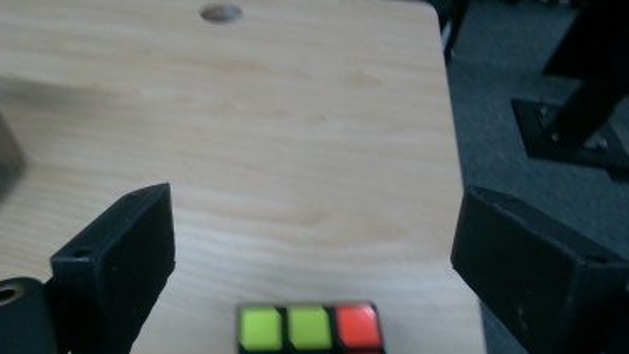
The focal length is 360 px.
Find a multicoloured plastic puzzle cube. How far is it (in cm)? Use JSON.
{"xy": [310, 344], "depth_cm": 13.2}
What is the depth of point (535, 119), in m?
1.240
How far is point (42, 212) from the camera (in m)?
0.239
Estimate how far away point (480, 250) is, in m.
0.081
